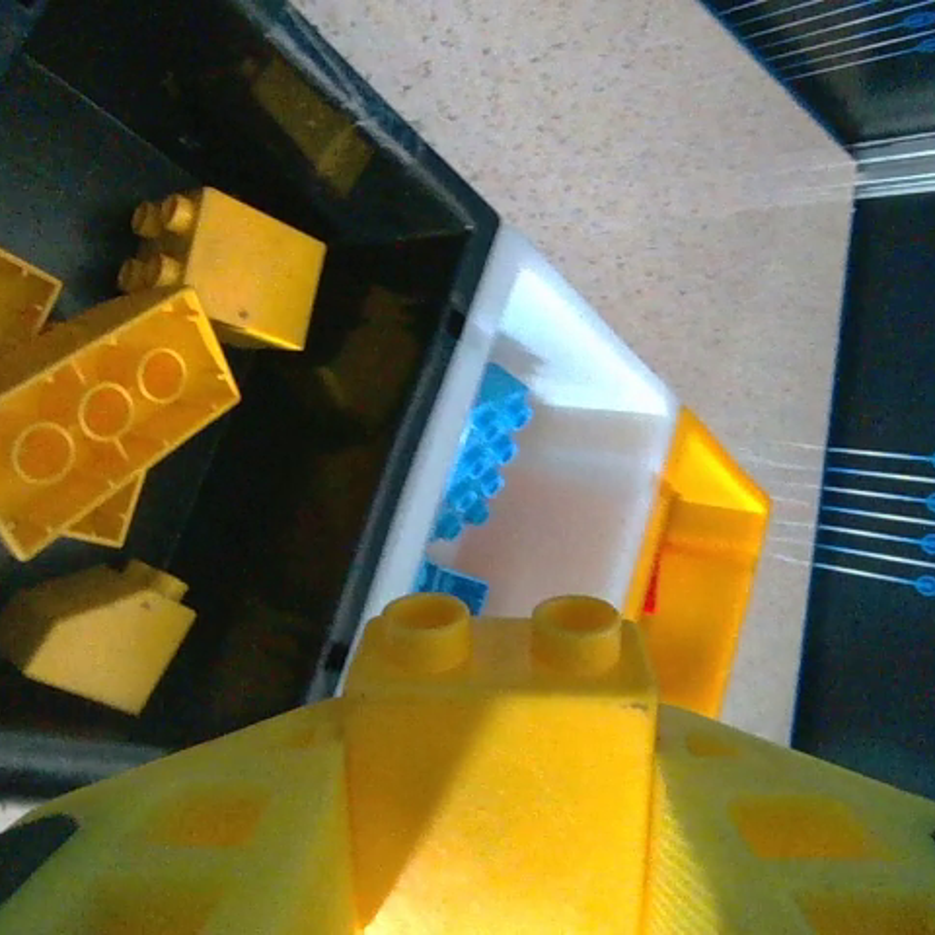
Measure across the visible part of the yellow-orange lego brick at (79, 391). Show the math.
True size ≈ 3.5 cm
Edges: (39, 337), (139, 471)
Apparent size = √((139 − 39)² + (471 − 337)²) = 167 px
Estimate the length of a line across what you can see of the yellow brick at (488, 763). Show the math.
True size ≈ 3.0 cm
Edges: (346, 762), (648, 766)
Apparent size = √((648 − 346)² + (766 − 762)²) = 302 px
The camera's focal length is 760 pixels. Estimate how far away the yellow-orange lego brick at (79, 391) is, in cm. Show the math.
Depth = focal length × true size / apparent size = 760 × 3.5 / 167 = 15.9 cm
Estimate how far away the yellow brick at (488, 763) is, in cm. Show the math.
Depth = focal length × true size / apparent size = 760 × 3.0 / 302 = 7.5 cm
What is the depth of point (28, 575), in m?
0.196
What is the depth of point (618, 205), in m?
0.387
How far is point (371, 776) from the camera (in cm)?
7.6
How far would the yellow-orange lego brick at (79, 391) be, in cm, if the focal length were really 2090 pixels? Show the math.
Depth = focal length × true size / apparent size = 2090 × 3.5 / 167 = 43.8 cm
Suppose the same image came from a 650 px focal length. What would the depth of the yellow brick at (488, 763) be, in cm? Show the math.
Depth = focal length × true size / apparent size = 650 × 3.0 / 302 = 6.5 cm
